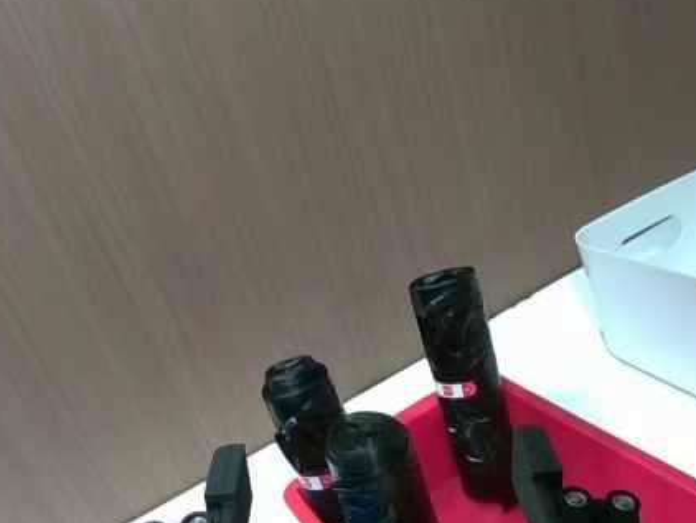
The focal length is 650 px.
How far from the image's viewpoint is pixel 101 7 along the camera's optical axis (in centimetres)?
47.8

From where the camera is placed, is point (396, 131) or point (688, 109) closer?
point (396, 131)

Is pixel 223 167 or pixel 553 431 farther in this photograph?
pixel 223 167

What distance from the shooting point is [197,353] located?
1.846ft

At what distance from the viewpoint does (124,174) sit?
50.8 centimetres

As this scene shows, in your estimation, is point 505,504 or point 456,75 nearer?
point 505,504

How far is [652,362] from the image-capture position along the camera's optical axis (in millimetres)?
531

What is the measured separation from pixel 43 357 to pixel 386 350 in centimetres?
31.1

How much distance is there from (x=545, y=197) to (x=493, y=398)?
1.074 ft

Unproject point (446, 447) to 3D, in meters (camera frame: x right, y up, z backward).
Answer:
(0.072, -0.136, -0.479)

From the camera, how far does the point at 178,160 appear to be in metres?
0.52

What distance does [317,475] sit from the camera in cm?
39.2

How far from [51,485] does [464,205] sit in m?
0.45

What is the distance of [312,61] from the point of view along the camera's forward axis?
0.56 m

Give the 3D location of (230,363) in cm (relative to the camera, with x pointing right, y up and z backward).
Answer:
(-10.4, -9.0, -57.9)

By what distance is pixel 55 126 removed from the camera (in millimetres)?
480

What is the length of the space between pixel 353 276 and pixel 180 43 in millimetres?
255

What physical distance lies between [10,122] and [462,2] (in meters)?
0.41

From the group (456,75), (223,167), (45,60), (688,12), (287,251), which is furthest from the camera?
(688,12)

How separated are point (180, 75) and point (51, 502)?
361 millimetres

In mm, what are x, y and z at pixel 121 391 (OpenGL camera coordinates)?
(-187, -107, -540)

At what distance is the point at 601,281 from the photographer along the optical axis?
53.4 cm

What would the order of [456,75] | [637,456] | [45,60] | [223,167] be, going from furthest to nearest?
[456,75]
[223,167]
[45,60]
[637,456]
